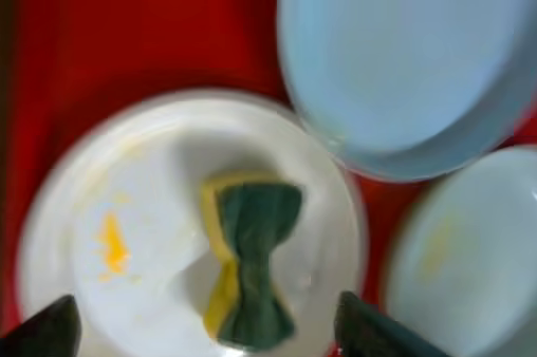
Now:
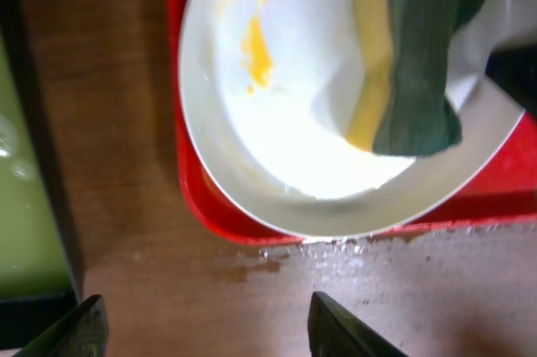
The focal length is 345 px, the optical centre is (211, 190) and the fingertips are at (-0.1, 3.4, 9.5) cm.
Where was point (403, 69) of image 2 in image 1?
[243, 271]
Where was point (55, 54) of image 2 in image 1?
out of view
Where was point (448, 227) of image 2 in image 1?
out of view
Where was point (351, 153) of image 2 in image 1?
[203, 334]
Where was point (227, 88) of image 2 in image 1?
[83, 273]
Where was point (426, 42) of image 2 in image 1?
[253, 255]
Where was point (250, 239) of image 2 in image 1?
out of view
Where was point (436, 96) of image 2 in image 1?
[262, 301]
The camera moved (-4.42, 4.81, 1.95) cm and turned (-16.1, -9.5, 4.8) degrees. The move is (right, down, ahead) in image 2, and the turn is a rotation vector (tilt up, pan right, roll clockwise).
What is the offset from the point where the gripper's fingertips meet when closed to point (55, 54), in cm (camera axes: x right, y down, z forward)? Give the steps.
In image 1: out of view, so can't triangulate
Depth by eye ≈ 16.9 cm
Right of the camera = (x - centre x) × depth / focal length = (55 - 211) × 16.9 / 345 = -7.6 cm
Down from the camera = (y - centre y) × depth / focal length = (54 - 190) × 16.9 / 345 = -6.7 cm
From the fingertips = (right, down, depth) - fingertips = (-7.6, -6.7, 16.9) - (-0.1, 3.4, 9.5) = (-7.5, -10.1, 7.4) cm
Would closing now pinch that exact spot? no
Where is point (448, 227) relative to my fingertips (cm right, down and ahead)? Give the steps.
In image 1: out of view, so can't triangulate
Depth by eye ≈ 22.3 cm
Right of the camera ≈ 15.6 cm
Down from the camera ≈ 2.4 cm
From the fingertips = (right, down, depth) - fingertips = (15.6, 2.4, 22.3) - (-0.1, 3.4, 9.5) = (15.7, -1.0, 12.8) cm
Would closing now pinch that exact spot? no
